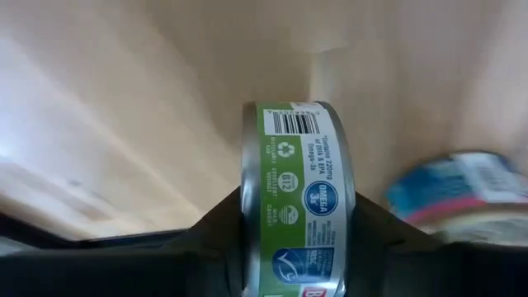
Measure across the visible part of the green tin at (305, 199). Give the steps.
True size ≈ 3.3 cm
Edges: (241, 199), (354, 199)
Apparent size = 354 - 241 = 113 px
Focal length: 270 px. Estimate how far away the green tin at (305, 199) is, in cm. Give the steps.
Depth = focal length · true size / apparent size = 270 · 3.3 / 113 = 7.9 cm
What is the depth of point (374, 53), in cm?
11.0
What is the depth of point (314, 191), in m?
0.077
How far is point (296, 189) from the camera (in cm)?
7.7
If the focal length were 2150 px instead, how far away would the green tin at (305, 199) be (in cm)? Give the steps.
Depth = focal length · true size / apparent size = 2150 · 3.3 / 113 = 62.8 cm
